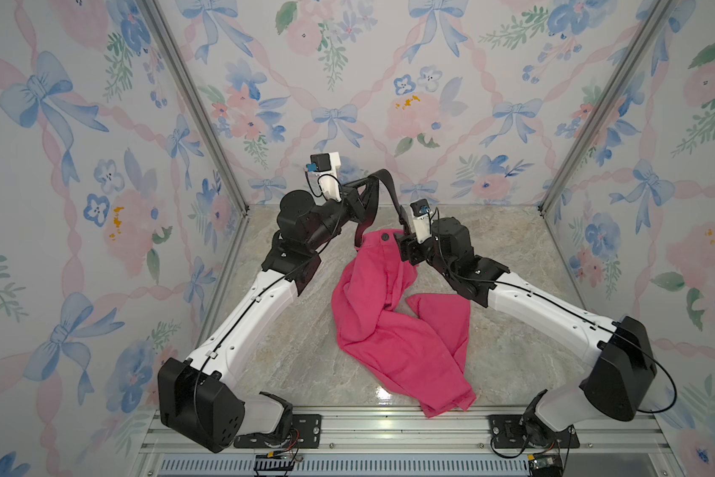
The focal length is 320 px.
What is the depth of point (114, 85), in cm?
64.6
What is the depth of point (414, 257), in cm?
71.7
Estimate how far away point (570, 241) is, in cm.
111.3
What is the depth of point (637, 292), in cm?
83.3
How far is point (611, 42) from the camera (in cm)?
82.5
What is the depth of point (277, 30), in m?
0.805
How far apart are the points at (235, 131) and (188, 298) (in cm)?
53.7
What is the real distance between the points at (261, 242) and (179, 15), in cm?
66.6
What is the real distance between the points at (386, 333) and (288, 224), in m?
0.514
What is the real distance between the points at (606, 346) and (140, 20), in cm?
113.0
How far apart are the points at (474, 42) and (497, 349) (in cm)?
83.4
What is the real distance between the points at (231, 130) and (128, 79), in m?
0.332
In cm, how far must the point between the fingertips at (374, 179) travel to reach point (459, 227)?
20.7
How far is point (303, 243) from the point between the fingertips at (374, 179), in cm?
22.0
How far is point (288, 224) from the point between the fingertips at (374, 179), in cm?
23.6
